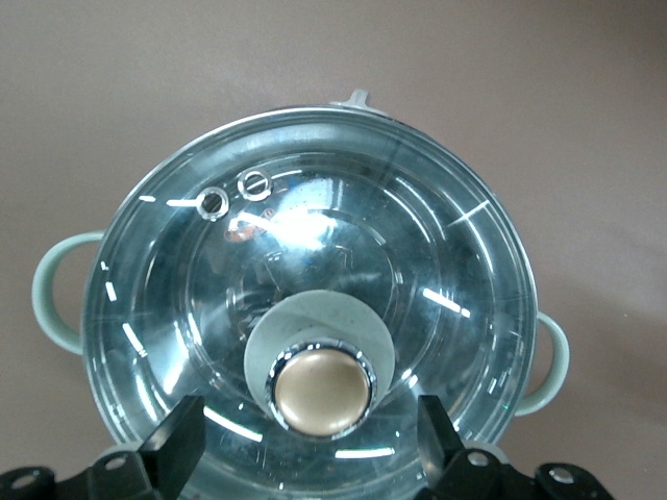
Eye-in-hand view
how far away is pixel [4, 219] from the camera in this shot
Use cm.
32.1 centimeters
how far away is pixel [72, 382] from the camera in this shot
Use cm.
34.8 centimeters
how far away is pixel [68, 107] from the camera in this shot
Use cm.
31.1 centimeters
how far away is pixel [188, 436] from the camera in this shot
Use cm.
13.6 centimeters
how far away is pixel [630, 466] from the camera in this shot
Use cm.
40.9 centimeters
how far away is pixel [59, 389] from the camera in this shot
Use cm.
34.9 centimeters
